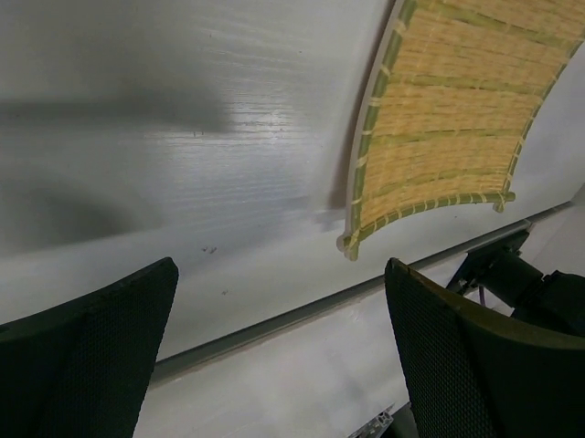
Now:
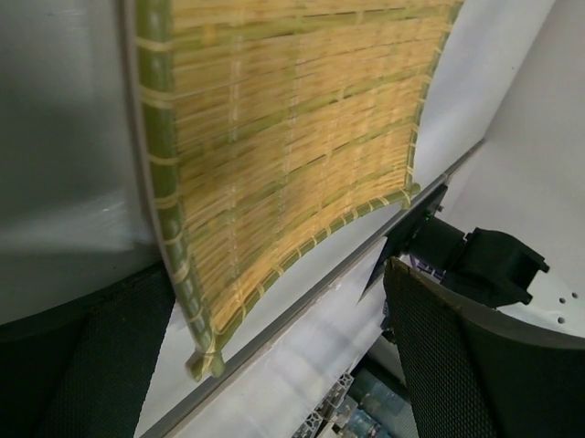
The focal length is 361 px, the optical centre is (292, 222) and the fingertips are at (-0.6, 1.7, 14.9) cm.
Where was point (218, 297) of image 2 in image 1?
[367, 201]
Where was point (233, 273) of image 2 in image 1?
[378, 190]
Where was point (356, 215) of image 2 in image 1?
[458, 201]
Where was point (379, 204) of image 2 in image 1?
[478, 199]
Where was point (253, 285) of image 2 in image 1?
[383, 211]
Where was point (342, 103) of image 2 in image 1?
[476, 92]
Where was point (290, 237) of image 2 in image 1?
[412, 191]
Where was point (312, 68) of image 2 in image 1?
[469, 54]
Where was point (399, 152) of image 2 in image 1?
[503, 159]
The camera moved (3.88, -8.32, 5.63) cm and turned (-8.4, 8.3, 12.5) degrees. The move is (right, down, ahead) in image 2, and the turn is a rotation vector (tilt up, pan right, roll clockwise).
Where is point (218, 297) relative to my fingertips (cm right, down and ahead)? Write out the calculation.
Same point in image 1: (367, 201)
Lens distortion: small
Without the rotation = (367, 201) rotated by (8.4, -8.3, -12.5) degrees = (303, 138)
Shift in y = 138 - 297 = -159 px
Pixels from centre = 138 - 222 = -84 px
Depth = (focal length * move down - pixels from centre * move ahead) / shift = (361 * (-8.32) - (-84) * 5.63) / (-159) = (-3003.52 - (-472.92)) / (-159) = -2530.6 / (-159) = 15.9 cm
Right of the camera = (x - centre x) * depth / focal length = (218 - 292) * 15.9 / 361 = -3.3 cm
Down from the camera = (y - centre y) * depth / focal length = (297 - 222) * 15.9 / 361 = 3.3 cm
From the fingertips = (right, down, depth) - fingertips = (-3.3, 3.3, 15.9) - (-0.6, 1.7, 14.9) = (-2.7, 1.6, 1.0) cm
If I closed now, would that point be between the fingertips? no
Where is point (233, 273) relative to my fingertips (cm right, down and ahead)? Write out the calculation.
Same point in image 1: (378, 190)
Lens distortion: small
Without the rotation = (378, 190) rotated by (8.4, -8.3, -12.5) degrees = (311, 125)
Shift in y = 125 - 273 = -148 px
Pixels from centre = 125 - 222 = -97 px
Depth = (focal length * move down - pixels from centre * move ahead) / shift = (361 * (-8.32) - (-97) * 5.63) / (-148) = (-3003.52 - (-546.11)) / (-148) = -2457.41 / (-148) = 16.6 cm
Right of the camera = (x - centre x) * depth / focal length = (233 - 292) * 16.6 / 361 = -2.7 cm
Down from the camera = (y - centre y) * depth / focal length = (273 - 222) * 16.6 / 361 = 2.3 cm
From the fingertips = (right, down, depth) - fingertips = (-2.7, 2.3, 16.6) - (-0.6, 1.7, 14.9) = (-2.1, 0.6, 1.7) cm
If I closed now, would that point be between the fingertips? maybe
